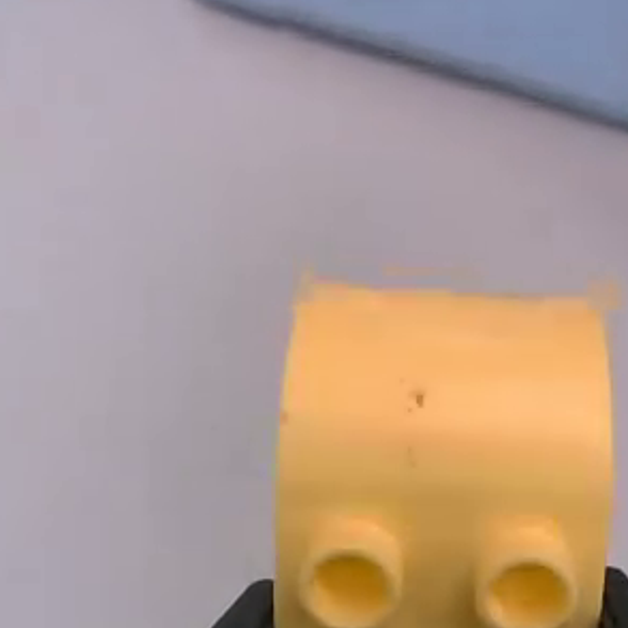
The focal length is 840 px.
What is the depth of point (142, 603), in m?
0.28
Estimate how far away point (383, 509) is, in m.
0.08
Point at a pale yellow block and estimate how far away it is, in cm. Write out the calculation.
Location: (443, 524)
Endpoints: (276, 530), (605, 546)
Size in the image = sqrt((605 - 276)**2 + (546 - 530)**2) = 329 px
True size ~ 3.3 cm
Distance = focal length * true size / size in the image = 840 * 3.3 / 329 = 8.4 cm
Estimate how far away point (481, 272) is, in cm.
39.8
